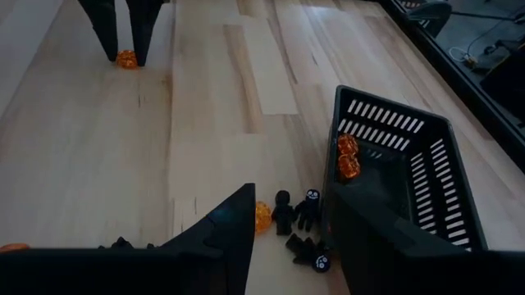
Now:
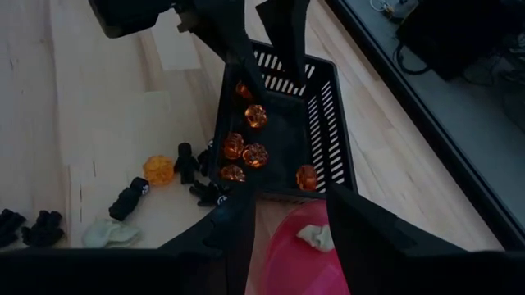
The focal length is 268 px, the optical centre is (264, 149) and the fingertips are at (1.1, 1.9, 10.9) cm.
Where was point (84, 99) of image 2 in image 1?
[192, 136]
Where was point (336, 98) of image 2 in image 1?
[454, 160]
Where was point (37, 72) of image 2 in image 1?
[157, 109]
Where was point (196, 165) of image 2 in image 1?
[293, 216]
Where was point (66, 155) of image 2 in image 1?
[173, 189]
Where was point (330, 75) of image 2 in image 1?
[444, 133]
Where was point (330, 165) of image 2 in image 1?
[449, 237]
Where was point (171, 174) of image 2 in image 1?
[269, 222]
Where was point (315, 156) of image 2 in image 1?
[423, 222]
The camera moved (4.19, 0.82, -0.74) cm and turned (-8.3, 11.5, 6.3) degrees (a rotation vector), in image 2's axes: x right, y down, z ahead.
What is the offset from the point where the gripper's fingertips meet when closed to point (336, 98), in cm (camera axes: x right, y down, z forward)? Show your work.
In image 1: (454, 160)
Lens distortion: small
Without the rotation = (454, 160) rotated by (8.3, -11.5, -6.3) degrees = (382, 106)
Disparity in x = 382 - 336 = 46 px
Pixels from centre = 382 - 264 = 118 px
Depth = (focal length * move right - pixels from centre * move ahead) / disparity = (268 * 4.19 - 118 * (-0.74)) / 46 = (1122.92 - (-87.32)) / 46 = 1210.24 / 46 = 26.3 cm
Right of the camera = (x - centre x) * depth / focal length = (336 - 264) * 26.3 / 268 = 7.1 cm
Down from the camera = (y - centre y) * depth / focal length = (98 - 149) * 26.3 / 268 = -5.0 cm
From the fingertips = (right, down, depth) - fingertips = (7.1, -5.0, 26.3) - (1.1, 1.9, 10.9) = (6.0, -6.9, 15.4) cm
Would closing now pinch that exact spot? no
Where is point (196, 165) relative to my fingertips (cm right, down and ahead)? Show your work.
In image 1: (293, 216)
Lens distortion: small
Without the rotation = (293, 216) rotated by (8.3, -11.5, -6.3) degrees = (244, 175)
Disparity in x = 244 - 196 = 48 px
Pixels from centre = 244 - 264 = -20 px
Depth = (focal length * move right - pixels from centre * move ahead) / disparity = (268 * 4.19 - (-20) * (-0.74)) / 48 = (1122.92 - 14.8) / 48 = 1108.12 / 48 = 23.1 cm
Right of the camera = (x - centre x) * depth / focal length = (196 - 264) * 23.1 / 268 = -5.9 cm
Down from the camera = (y - centre y) * depth / focal length = (165 - 149) * 23.1 / 268 = 1.4 cm
From the fingertips = (right, down, depth) - fingertips = (-5.9, 1.4, 23.1) - (1.1, 1.9, 10.9) = (-7.0, -0.5, 12.2) cm
Would closing now pinch that exact spot? no
